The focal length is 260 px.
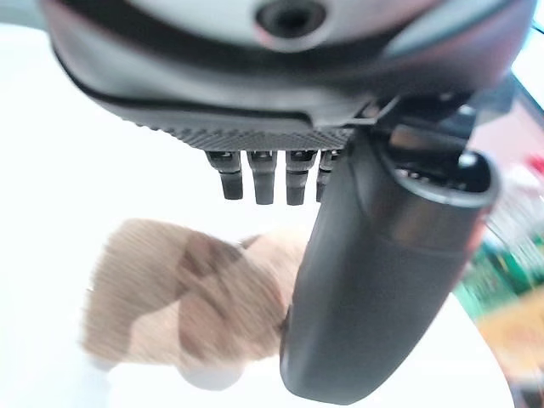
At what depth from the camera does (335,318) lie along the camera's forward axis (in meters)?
0.09

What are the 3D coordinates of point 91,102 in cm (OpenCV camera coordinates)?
(-14.4, -8.5, 18.9)

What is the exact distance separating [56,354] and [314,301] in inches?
5.83

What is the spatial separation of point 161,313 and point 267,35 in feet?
0.47

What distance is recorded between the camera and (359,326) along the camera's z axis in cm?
8.5

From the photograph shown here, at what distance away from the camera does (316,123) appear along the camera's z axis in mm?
64

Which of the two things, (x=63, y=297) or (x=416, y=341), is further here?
(x=63, y=297)

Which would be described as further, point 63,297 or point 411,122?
point 63,297

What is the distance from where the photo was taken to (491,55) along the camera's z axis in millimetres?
48

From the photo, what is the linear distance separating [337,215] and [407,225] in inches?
0.73

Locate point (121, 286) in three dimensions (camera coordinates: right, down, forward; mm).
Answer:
(-88, 37, 139)

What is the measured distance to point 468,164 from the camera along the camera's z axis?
6.4cm

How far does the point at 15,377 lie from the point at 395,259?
18.1 cm

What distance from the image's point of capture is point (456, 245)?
6.4cm

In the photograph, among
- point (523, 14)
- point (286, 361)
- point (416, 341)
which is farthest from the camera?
point (286, 361)

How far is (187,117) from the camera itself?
6.4 centimetres

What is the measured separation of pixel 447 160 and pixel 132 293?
15.4 centimetres

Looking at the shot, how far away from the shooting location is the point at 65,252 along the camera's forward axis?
6.72 inches

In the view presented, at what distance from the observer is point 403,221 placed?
0.199ft

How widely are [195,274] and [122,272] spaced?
3.9 cm

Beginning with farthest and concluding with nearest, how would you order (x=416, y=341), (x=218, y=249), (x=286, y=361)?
1. (x=218, y=249)
2. (x=286, y=361)
3. (x=416, y=341)

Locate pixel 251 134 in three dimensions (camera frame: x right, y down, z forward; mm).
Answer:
(-10, -23, 73)

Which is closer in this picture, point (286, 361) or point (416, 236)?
point (416, 236)
